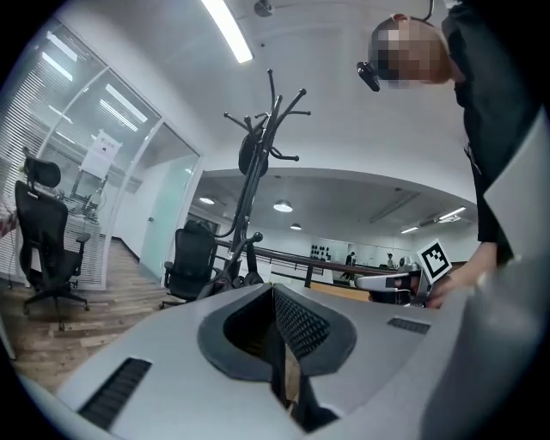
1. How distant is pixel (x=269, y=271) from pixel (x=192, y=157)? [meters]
2.25 metres.
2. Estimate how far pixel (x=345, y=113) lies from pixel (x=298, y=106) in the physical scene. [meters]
0.84 metres.
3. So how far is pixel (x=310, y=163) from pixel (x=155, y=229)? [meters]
2.64 metres.
